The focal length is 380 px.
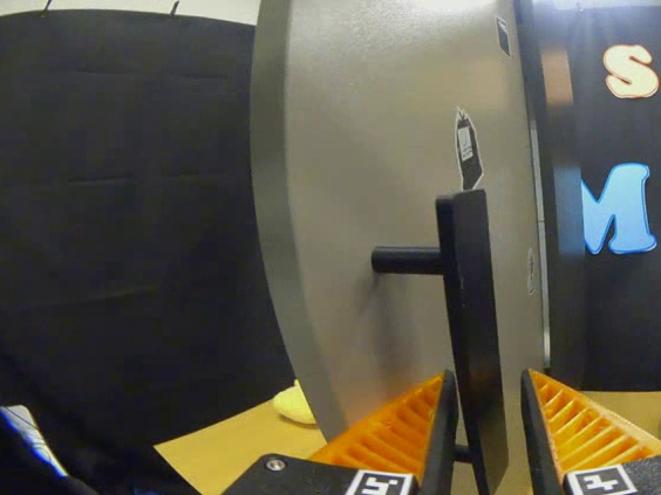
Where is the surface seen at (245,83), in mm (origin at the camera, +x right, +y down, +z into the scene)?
(-345, -612, 1215)

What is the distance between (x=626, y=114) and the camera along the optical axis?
30.24 inches

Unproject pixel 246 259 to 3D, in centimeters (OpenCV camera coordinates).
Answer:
(-27.6, 4.6, 122.9)

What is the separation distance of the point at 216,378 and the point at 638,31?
1848 mm

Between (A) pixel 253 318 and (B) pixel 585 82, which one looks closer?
(B) pixel 585 82

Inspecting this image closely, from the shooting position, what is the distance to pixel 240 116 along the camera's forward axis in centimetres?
121.3

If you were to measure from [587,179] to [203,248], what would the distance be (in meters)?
1.16

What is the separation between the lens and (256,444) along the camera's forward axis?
2.380 feet

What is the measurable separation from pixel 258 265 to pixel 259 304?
144mm

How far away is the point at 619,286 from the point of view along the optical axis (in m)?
0.81

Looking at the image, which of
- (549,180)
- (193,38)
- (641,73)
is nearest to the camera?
(549,180)

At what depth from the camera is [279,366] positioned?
1267mm

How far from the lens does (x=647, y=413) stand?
1.635 feet

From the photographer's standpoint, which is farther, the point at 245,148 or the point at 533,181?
the point at 245,148

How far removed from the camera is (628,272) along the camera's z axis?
30.96 inches

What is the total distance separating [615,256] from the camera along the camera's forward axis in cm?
81.1

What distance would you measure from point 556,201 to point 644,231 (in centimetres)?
72.3

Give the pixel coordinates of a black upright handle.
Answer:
[472,323]

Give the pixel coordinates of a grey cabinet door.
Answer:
(387, 160)
